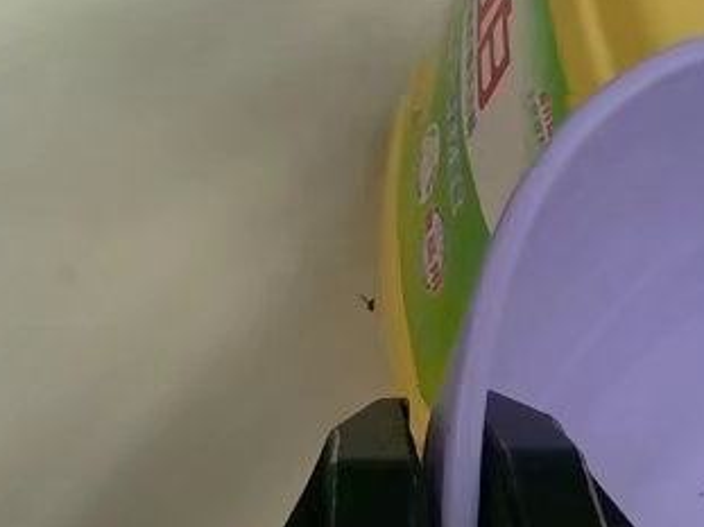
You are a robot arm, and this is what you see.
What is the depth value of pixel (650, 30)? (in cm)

around 13.9 cm

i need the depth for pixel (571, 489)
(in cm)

around 6.9 cm

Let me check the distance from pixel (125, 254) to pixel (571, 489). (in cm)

around 22.9 cm

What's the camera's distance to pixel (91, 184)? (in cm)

around 29.1 cm

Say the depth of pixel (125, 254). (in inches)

around 11.0 in

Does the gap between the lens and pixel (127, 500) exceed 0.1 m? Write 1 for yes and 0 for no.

1

